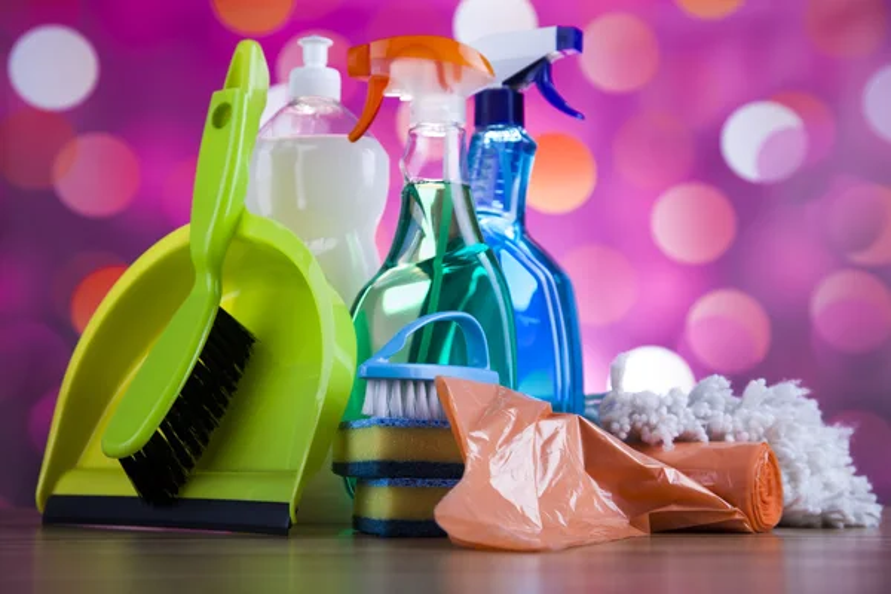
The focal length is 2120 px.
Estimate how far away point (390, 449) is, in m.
1.23
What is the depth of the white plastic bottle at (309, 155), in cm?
143.1
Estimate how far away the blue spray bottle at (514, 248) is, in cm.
146.0
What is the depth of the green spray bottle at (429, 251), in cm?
134.3
